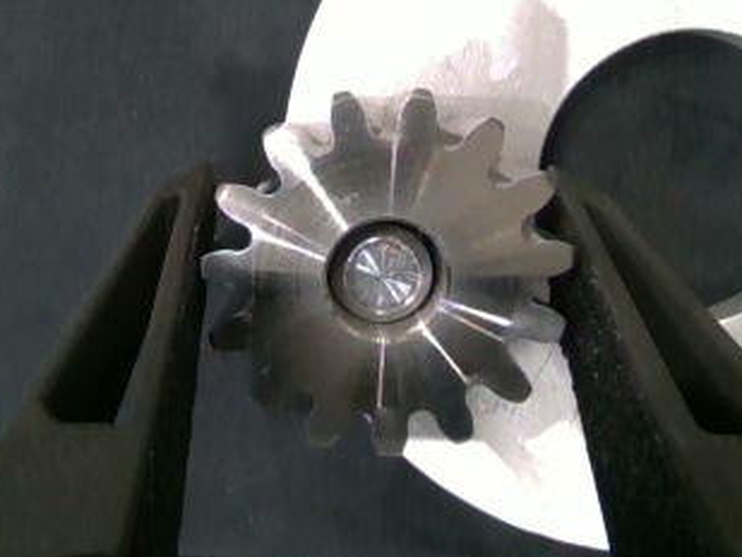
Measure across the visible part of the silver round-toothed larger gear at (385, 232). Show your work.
True span ≈ 5.4 cm
Endpoints: (382, 107), (392, 453)
Apparent span = √((392 - 382)² + (453 - 107)²) = 346 px
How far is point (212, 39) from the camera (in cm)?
13.8
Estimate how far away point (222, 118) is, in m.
0.140
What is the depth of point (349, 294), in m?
0.108
